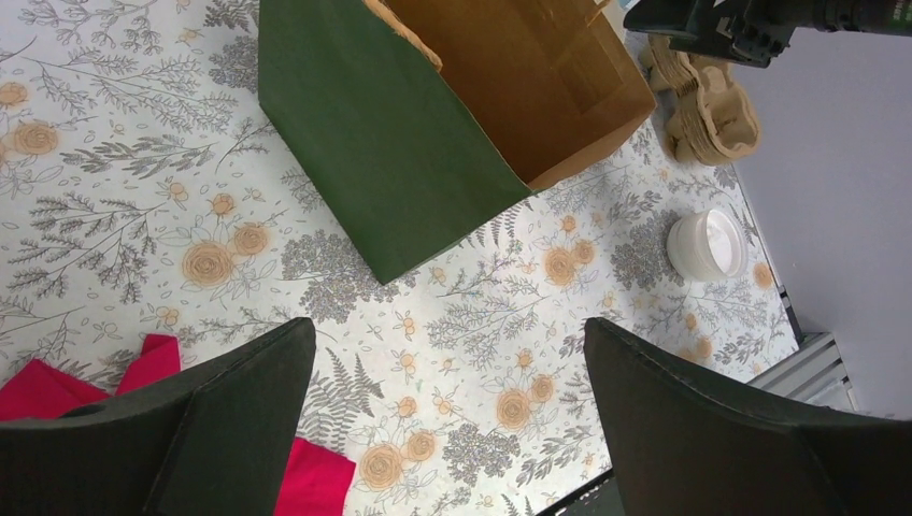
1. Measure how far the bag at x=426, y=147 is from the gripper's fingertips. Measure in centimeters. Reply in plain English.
The gap is 13.5 centimeters.
